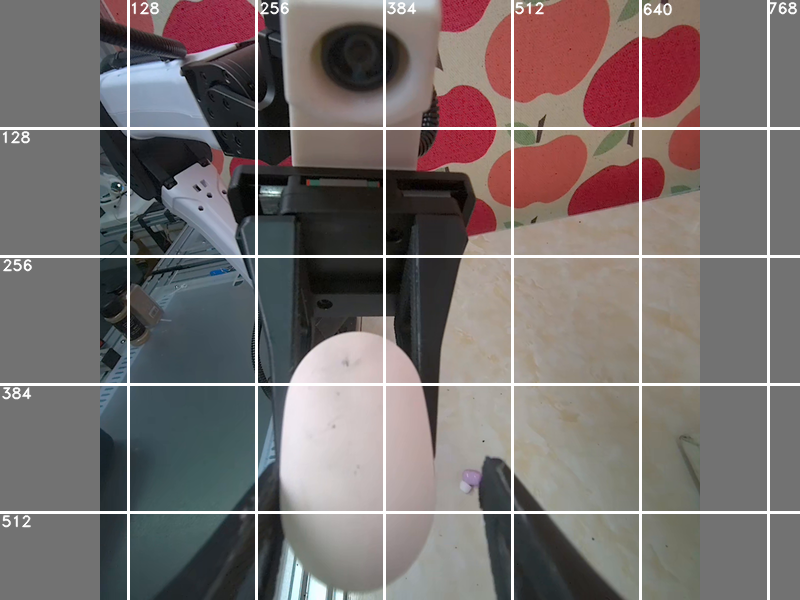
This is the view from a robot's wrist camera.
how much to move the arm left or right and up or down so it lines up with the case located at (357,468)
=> left by 0.6 cm and up by 2.0 cm
